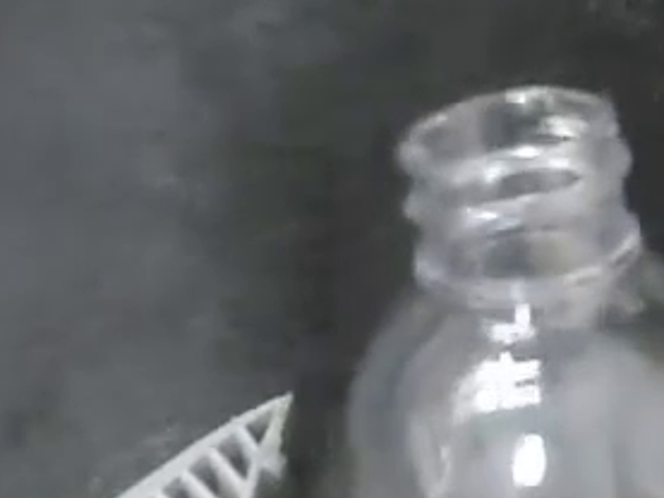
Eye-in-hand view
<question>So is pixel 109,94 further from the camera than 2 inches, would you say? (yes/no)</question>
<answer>yes</answer>
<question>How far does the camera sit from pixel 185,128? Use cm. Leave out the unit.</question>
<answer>11.9</answer>
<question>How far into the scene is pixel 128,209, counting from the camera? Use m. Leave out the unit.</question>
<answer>0.124</answer>
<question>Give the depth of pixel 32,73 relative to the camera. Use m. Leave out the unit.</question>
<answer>0.118</answer>
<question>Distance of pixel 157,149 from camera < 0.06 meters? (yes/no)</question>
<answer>no</answer>
